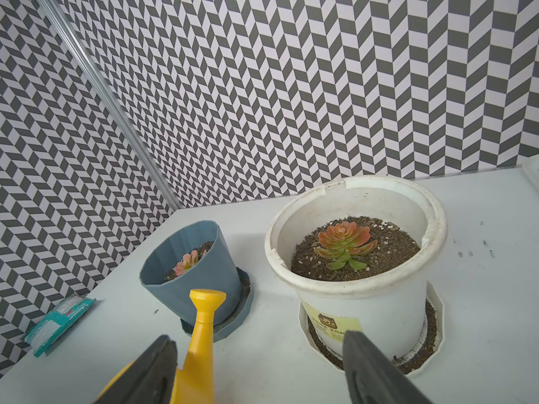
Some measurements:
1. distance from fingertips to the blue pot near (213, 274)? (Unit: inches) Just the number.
9.0
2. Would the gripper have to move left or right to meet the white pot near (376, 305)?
right
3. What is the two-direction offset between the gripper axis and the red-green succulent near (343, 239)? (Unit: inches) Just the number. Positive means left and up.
(-4.3, -2.0)
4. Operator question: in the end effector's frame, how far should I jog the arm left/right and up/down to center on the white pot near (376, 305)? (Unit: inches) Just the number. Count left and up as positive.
(-4.1, -2.2)
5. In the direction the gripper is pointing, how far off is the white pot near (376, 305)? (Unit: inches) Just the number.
2.7
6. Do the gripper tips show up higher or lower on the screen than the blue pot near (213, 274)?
lower
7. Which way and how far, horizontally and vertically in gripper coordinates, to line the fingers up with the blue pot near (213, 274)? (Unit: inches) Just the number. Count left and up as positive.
(1.8, -5.1)
